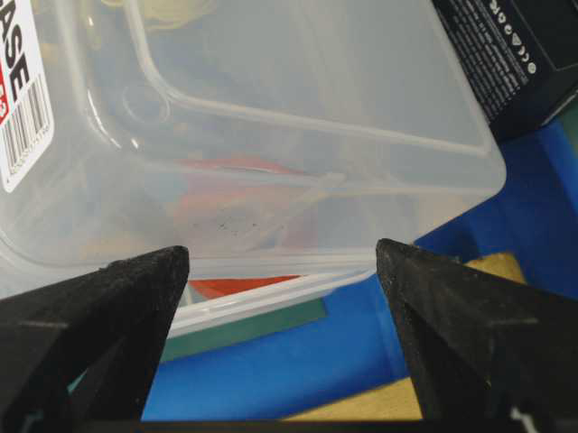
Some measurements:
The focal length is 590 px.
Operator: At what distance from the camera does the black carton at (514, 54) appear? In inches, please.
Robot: 11.6 in
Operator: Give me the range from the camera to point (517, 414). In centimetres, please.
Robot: 7.9 cm
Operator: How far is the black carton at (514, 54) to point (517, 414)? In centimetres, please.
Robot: 25.7 cm
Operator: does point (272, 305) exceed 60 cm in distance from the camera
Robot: nope
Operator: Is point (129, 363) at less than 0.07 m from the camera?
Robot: nope
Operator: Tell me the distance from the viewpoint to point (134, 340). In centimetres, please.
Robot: 12.7 cm
